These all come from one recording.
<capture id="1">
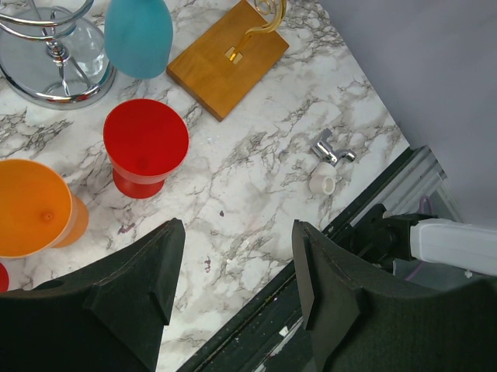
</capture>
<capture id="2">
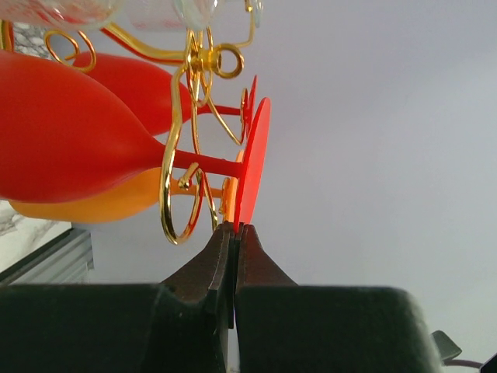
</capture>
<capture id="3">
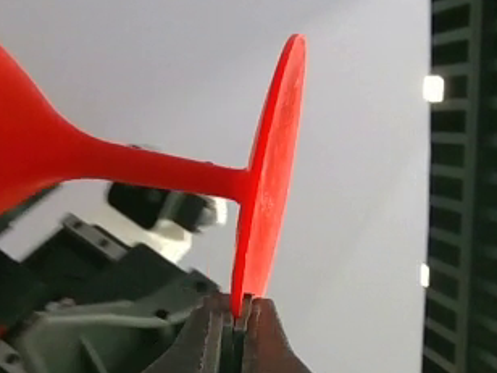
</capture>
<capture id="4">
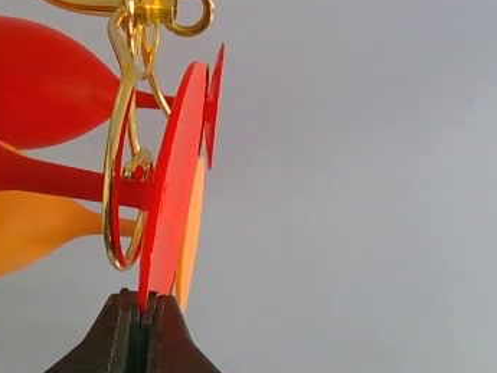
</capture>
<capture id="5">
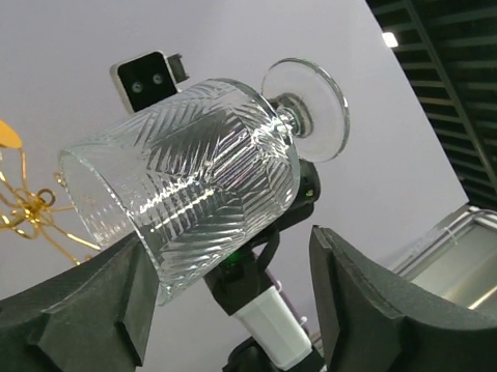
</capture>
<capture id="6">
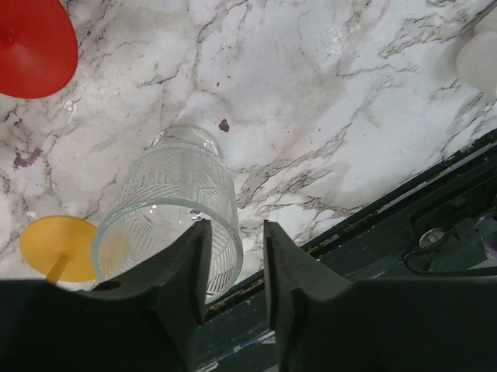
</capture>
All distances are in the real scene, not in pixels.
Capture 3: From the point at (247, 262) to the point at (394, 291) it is 801 millimeters.
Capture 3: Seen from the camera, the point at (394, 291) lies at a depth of 890 millimeters.
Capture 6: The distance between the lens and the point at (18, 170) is 224 millimeters.
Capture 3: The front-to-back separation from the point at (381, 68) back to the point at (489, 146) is 1801 millimeters.
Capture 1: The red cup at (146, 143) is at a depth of 318 millimeters.
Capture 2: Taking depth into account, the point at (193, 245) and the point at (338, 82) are 381 millimeters apart.
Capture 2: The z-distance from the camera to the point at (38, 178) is 111 millimeters.
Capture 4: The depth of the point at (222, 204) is 537 millimeters.
